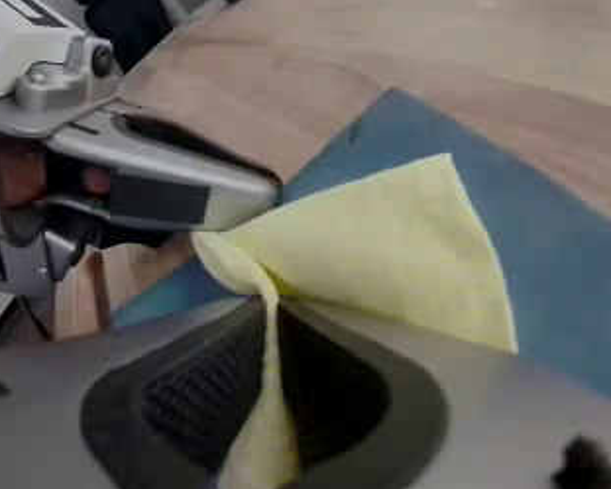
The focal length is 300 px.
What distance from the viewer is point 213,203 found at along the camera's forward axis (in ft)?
0.399

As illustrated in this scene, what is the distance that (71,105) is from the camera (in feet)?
0.312

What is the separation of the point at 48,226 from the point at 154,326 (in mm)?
89

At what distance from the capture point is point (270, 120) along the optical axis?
0.204 metres

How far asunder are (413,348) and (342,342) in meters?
0.019

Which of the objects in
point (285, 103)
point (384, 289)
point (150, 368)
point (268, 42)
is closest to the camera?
point (150, 368)

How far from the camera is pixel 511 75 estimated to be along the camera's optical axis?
123 millimetres

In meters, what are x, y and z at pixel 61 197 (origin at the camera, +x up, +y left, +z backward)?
(0.014, 0.103, -0.102)

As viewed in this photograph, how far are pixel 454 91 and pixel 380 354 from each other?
0.453ft

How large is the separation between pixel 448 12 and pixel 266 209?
19.6 centimetres

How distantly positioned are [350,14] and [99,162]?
0.256 m

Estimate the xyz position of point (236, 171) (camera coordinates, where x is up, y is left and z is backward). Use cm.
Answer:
(3.2, 3.1, -12.9)

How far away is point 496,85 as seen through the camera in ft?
0.416

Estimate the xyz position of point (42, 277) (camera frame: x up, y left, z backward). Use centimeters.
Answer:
(-2.6, 13.1, -12.2)

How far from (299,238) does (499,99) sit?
0.395ft

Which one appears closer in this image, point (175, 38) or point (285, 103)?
point (285, 103)

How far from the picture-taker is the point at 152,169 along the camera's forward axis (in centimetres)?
10.3

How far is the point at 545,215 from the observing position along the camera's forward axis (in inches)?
3.52

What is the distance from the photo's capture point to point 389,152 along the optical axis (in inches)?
5.07

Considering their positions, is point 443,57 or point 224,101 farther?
point 224,101

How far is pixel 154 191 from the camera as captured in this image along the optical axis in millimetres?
107

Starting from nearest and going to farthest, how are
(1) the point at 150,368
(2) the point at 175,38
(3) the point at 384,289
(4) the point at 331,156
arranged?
(1) the point at 150,368 → (3) the point at 384,289 → (4) the point at 331,156 → (2) the point at 175,38

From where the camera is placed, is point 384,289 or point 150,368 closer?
point 150,368
